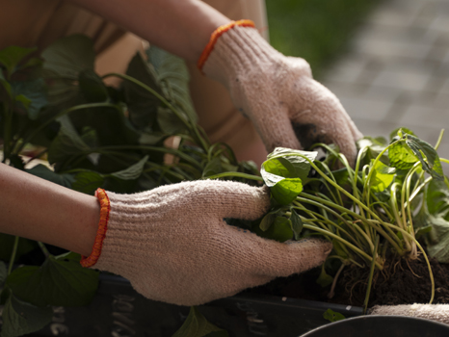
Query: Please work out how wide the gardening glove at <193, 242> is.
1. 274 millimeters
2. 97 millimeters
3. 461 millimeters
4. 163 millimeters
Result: 2. 97 millimeters
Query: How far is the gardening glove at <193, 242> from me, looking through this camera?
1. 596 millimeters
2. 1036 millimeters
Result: 1. 596 millimeters
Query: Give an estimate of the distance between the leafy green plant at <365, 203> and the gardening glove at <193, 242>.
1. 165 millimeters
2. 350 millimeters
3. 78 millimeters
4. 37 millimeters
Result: 1. 165 millimeters
